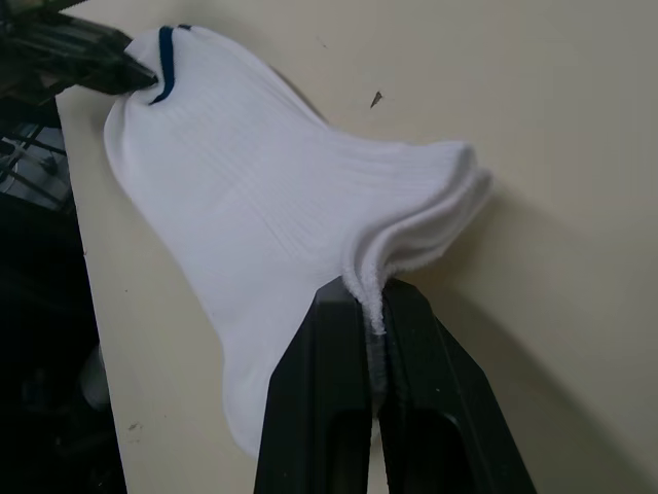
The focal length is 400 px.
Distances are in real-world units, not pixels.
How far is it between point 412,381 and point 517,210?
6.7 cm

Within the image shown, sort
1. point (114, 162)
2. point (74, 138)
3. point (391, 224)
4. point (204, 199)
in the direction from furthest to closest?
point (74, 138)
point (114, 162)
point (204, 199)
point (391, 224)

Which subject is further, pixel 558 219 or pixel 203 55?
pixel 203 55

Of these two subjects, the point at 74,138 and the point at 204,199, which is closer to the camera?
the point at 204,199

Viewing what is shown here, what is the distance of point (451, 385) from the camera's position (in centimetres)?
6.2

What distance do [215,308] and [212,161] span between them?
0.065 meters

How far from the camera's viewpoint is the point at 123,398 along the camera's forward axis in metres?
0.176

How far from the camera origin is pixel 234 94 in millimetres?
179

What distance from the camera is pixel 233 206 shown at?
155 mm

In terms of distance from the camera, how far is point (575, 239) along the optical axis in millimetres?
103

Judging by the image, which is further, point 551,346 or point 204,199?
point 204,199

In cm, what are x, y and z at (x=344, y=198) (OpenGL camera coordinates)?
(0.5, 1.4, -12.2)

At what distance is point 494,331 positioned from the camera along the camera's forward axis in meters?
0.102

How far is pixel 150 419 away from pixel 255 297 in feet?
0.261

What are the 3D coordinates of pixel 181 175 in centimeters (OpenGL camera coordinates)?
(-6.7, 3.1, -18.2)

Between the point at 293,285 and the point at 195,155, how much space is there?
91 millimetres

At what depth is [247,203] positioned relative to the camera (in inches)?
5.93

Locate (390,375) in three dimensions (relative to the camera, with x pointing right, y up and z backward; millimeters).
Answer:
(10, -22, -67)

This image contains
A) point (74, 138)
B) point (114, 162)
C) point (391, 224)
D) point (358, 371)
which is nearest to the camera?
point (358, 371)

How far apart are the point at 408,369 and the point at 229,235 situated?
10.3cm

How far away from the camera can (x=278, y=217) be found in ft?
0.450

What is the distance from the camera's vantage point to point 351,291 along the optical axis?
7.8 centimetres
